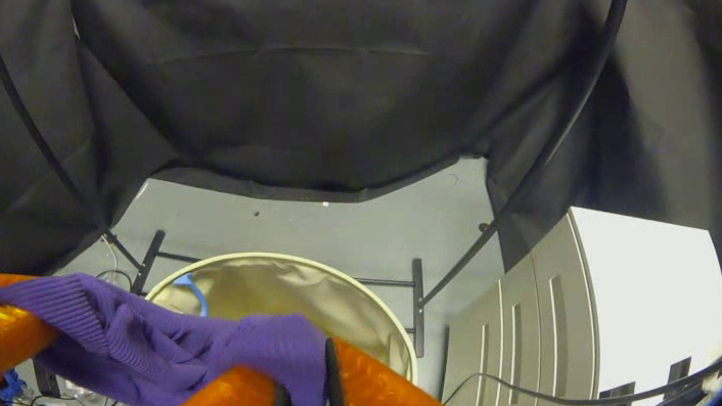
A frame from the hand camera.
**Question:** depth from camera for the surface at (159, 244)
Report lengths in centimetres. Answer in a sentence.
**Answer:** Along the camera's viewing axis, the surface at (159, 244) is 92.6 cm out.

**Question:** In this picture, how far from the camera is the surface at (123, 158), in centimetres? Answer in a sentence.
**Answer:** Relative to the camera, the surface at (123, 158) sits at a depth of 91.4 cm.

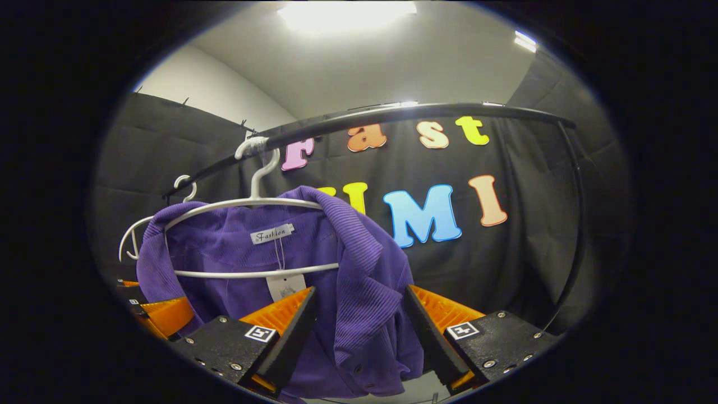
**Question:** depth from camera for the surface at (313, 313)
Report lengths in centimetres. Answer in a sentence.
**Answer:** Along the camera's viewing axis, the surface at (313, 313) is 12.1 cm out.

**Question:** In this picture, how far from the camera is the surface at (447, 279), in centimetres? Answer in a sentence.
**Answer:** Relative to the camera, the surface at (447, 279) sits at a depth of 71.9 cm.

